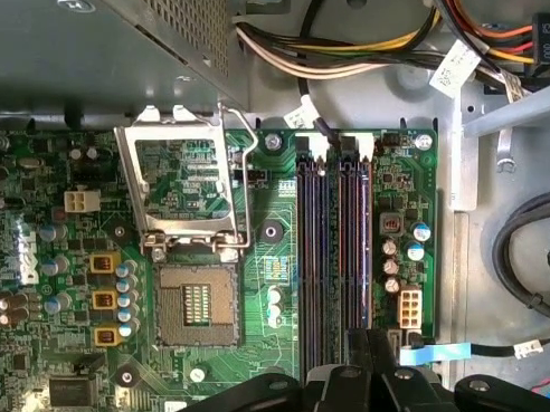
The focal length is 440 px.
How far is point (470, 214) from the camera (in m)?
0.231
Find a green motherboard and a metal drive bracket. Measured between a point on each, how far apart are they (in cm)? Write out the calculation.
Green motherboard: at (103, 339), depth: about 21.8 cm
Metal drive bracket: at (215, 233), depth: about 21.1 cm
Offset across the image: about 7.8 cm
Depth offset = 21.8 - 21.1 = 0.7 cm
Total distance = sqrt(offset across the image^2 + depth offset^2) = sqrt(7.8^2 + 0.7^2) = 7.8 cm
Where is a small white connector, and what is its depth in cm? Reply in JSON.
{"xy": [81, 200], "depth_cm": 20.5}
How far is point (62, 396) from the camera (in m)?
0.224
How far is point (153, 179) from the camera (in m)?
0.214
